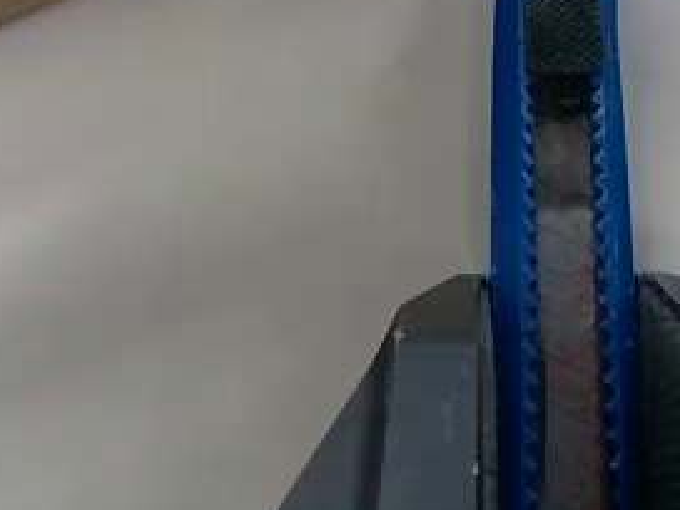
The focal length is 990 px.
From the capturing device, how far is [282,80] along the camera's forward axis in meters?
0.138

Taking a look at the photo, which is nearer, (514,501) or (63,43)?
(514,501)

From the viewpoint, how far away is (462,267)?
116 millimetres

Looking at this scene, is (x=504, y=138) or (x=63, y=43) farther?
(x=63, y=43)

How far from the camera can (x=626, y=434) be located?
0.284ft

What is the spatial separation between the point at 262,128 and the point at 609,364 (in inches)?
2.50

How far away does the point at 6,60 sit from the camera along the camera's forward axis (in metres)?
0.152

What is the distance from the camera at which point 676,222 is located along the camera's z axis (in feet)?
0.373

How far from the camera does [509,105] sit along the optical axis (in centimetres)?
10.7

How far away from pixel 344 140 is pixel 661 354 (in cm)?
6.1

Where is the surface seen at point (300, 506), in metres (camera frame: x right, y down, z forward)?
(-0.003, 0.017, 0.068)

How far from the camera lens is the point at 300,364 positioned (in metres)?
0.115

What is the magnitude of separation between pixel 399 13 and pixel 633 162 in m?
0.041

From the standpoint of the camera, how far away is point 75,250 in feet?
0.437

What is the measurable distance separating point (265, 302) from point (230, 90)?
35mm

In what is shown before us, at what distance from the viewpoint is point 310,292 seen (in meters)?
0.120

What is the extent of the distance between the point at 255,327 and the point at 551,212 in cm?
3.9

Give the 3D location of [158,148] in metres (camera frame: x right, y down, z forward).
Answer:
(-0.024, -0.014, 0.137)

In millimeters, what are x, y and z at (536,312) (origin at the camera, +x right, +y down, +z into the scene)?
(19, 6, 94)
